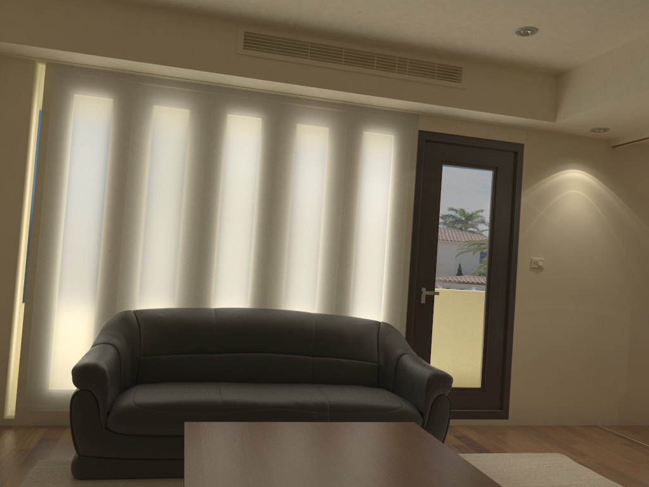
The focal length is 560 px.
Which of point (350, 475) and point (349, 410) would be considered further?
point (349, 410)

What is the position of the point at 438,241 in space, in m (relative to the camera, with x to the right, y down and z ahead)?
(0.98, -0.01, 4.83)

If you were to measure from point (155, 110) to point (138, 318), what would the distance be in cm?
155

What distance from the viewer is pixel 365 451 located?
2.46m

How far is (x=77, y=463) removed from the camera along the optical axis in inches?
122

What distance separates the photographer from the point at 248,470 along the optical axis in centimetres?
215

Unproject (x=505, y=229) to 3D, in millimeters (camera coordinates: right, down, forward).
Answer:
(1591, -120, 4952)

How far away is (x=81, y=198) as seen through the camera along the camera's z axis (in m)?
4.08

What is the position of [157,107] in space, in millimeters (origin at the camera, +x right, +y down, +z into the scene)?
(-1253, -1017, 4222)

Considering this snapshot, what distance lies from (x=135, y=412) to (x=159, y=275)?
127 cm

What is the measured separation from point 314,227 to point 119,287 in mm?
1538

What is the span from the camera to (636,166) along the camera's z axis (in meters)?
5.27

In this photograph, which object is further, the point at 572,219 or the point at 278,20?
the point at 572,219

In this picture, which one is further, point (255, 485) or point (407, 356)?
point (407, 356)

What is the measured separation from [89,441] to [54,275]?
141 cm

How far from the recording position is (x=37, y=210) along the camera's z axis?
4.03 meters

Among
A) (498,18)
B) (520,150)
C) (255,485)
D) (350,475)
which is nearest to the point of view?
(255,485)

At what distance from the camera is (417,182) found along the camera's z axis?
4733 mm

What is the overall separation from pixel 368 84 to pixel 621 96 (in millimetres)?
1812

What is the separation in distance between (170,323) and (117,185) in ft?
3.66

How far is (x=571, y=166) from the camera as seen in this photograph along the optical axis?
5097 millimetres

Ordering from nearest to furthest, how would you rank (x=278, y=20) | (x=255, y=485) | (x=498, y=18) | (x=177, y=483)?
(x=255, y=485), (x=177, y=483), (x=498, y=18), (x=278, y=20)

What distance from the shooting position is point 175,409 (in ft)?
10.6
